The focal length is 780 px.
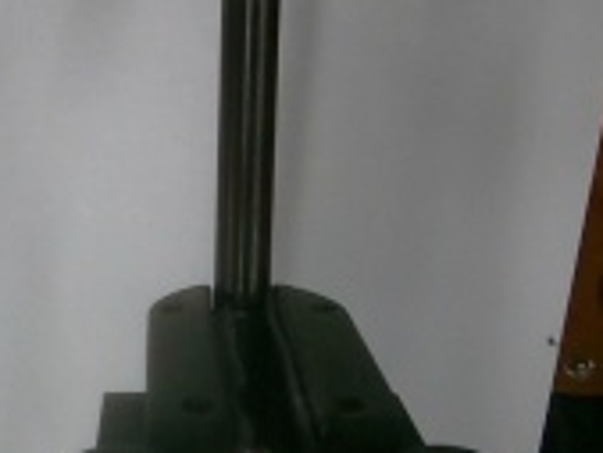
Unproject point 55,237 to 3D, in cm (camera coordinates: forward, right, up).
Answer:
(17.0, -5.6, -0.2)

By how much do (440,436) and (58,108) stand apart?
0.12m

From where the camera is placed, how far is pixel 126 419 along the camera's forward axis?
3.28 inches

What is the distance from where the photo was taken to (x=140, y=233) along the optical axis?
6.89 inches

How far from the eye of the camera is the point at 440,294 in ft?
0.62

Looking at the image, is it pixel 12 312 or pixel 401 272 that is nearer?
pixel 12 312

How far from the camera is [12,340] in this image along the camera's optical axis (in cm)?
16.3

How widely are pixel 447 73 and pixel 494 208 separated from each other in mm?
35

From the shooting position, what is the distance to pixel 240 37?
86mm

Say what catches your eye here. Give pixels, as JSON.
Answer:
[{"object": "brush", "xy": [251, 90]}]

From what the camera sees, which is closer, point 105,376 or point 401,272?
point 105,376

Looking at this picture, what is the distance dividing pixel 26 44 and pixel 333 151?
0.08m

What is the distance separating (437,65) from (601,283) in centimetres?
11.0

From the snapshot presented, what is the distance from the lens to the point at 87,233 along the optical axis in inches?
6.76

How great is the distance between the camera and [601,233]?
0.28m

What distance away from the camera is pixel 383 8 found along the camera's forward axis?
0.20 metres

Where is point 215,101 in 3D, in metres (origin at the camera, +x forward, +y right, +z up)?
(0.186, -0.021, 0.029)
